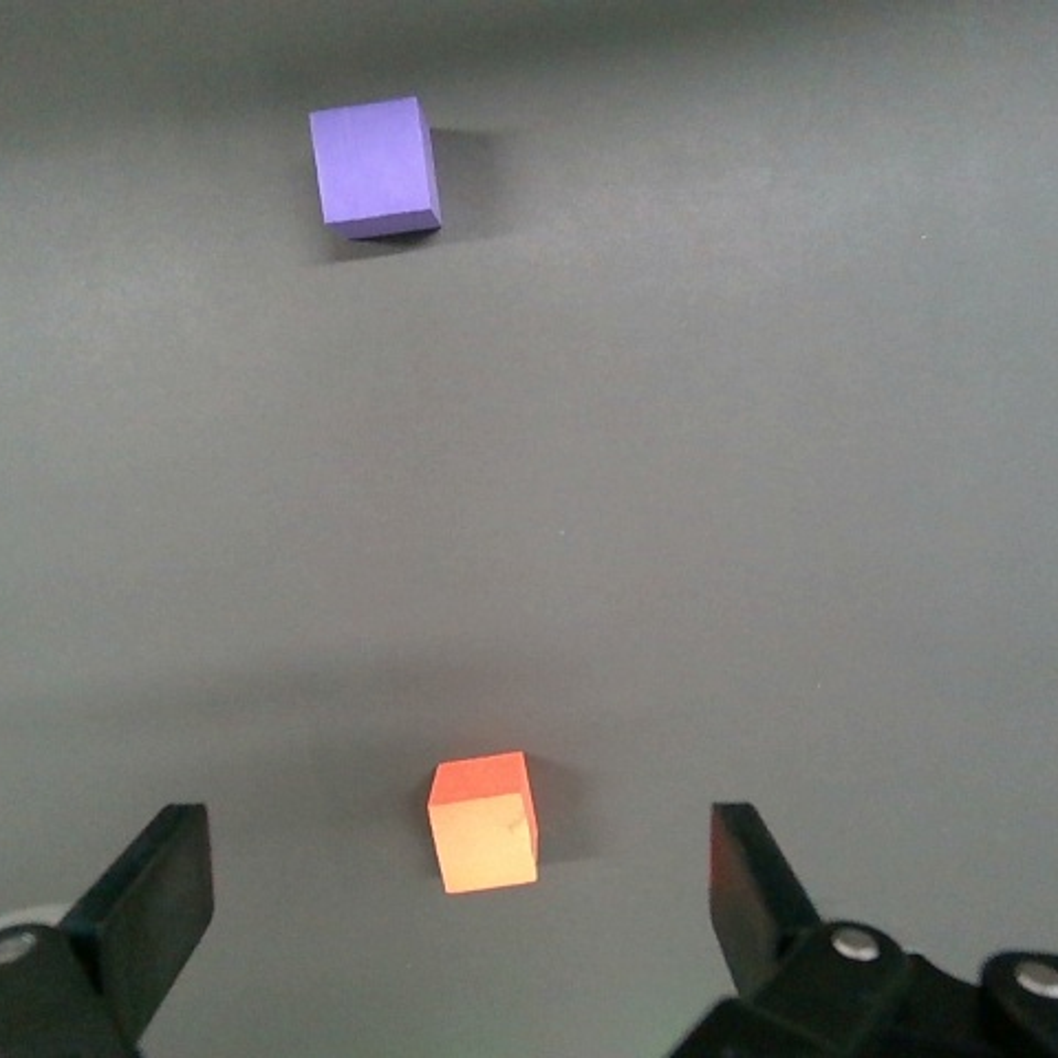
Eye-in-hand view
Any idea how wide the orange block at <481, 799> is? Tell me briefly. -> Approximately 64 millimetres.
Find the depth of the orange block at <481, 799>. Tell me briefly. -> It's roughly 535 millimetres from the lens.
